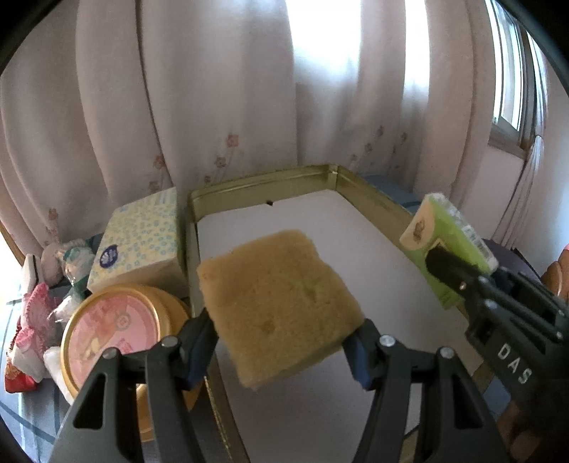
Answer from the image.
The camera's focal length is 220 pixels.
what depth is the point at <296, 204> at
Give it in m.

~0.28 m.

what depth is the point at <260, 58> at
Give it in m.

~0.19 m.

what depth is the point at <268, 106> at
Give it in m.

~0.23 m.

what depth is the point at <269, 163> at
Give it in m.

~0.30 m.

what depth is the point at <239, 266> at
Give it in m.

~0.09 m.

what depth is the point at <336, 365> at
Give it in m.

~0.13 m.

